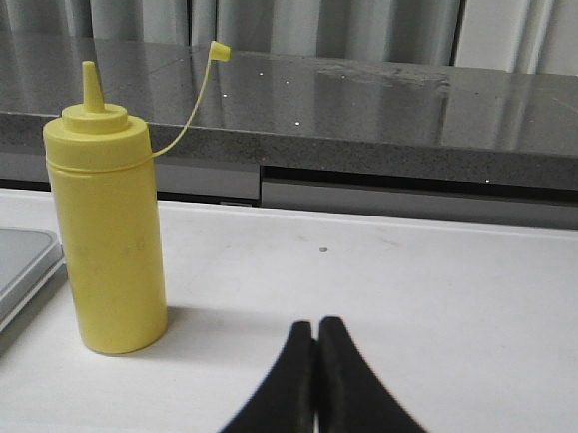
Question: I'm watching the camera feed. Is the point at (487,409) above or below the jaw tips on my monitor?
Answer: below

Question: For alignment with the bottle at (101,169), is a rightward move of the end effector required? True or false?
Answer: false

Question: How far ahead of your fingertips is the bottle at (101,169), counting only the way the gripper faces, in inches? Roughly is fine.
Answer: 7 inches

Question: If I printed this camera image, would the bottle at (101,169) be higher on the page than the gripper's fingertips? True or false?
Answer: true

